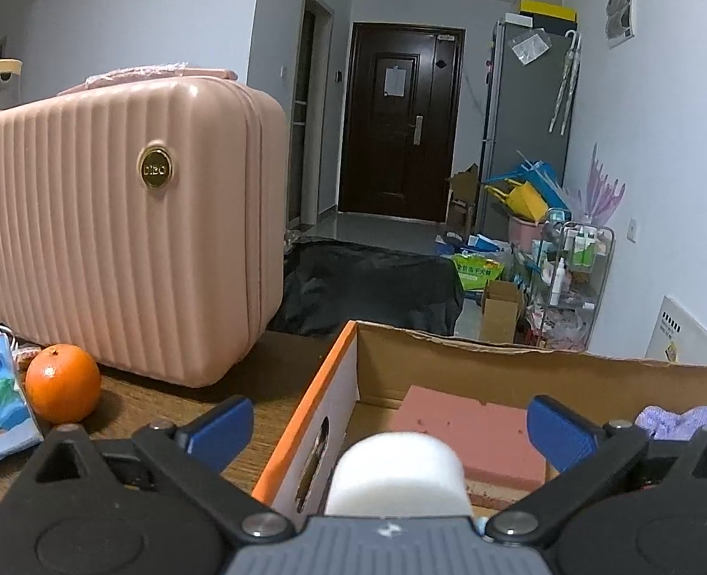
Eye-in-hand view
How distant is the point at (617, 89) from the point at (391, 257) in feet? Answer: around 5.0 ft
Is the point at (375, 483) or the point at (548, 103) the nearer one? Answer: the point at (375, 483)
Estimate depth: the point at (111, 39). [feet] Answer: around 7.7 ft
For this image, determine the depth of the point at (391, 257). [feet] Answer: around 3.6 ft
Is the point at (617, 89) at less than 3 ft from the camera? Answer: nope
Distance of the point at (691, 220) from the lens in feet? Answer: around 3.3 ft
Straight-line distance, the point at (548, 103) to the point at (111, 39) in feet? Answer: around 10.1 ft
